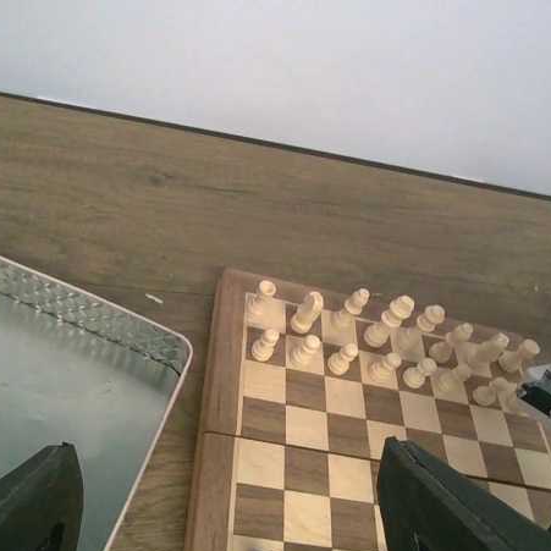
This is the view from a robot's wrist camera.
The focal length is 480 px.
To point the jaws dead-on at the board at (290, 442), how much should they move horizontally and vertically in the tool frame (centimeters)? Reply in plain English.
The sideways and vertical offset from the gripper's axis to the board at (290, 442) is 4.0 cm to the right and 15.0 cm down.
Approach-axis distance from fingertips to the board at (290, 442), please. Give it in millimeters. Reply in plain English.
The fingertips would draw even with the board at (290, 442) after a forward move of 176 mm.
